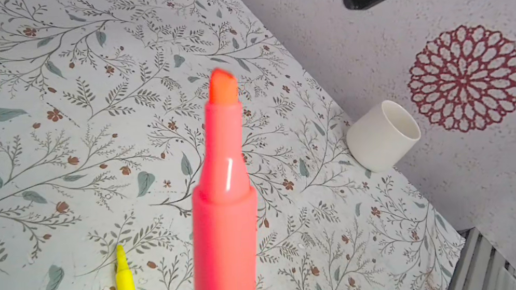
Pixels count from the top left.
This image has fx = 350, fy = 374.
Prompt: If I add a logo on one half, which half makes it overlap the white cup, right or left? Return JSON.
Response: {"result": "right"}

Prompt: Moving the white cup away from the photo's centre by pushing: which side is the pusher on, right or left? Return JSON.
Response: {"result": "left"}

